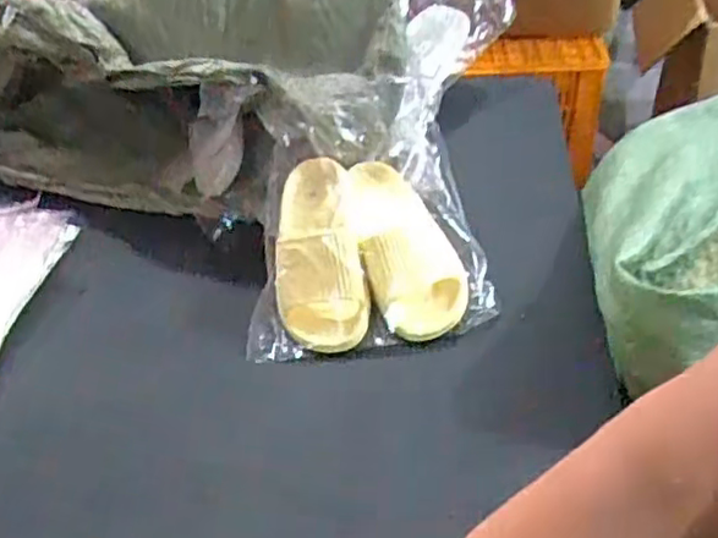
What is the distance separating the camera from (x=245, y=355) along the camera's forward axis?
853 millimetres

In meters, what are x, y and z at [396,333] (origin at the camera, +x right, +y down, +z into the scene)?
(0.041, 0.070, 0.821)

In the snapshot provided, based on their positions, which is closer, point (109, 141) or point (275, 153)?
point (275, 153)

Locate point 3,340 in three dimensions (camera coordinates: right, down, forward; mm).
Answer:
(-412, 83, 852)

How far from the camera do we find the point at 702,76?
1950 mm

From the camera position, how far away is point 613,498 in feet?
1.386

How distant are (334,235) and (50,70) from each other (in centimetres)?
51.1

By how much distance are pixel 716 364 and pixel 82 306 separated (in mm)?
720

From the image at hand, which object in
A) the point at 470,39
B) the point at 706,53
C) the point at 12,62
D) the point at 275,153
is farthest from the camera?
the point at 706,53

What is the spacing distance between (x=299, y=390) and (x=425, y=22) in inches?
24.52

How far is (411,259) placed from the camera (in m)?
0.837

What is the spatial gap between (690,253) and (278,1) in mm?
582

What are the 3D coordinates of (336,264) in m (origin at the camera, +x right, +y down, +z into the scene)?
(-0.024, -0.005, 0.820)

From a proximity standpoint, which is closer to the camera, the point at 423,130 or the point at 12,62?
the point at 423,130

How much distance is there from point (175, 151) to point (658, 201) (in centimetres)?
60.9

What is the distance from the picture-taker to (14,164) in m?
1.124

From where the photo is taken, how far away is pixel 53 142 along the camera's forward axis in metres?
1.096

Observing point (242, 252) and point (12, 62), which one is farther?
point (12, 62)

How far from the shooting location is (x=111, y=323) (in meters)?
0.898

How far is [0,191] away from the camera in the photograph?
106.5 centimetres

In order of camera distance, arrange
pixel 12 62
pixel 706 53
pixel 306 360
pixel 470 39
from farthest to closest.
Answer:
pixel 706 53
pixel 470 39
pixel 12 62
pixel 306 360

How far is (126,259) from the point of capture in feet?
3.058

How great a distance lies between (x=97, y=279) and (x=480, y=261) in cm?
46.3
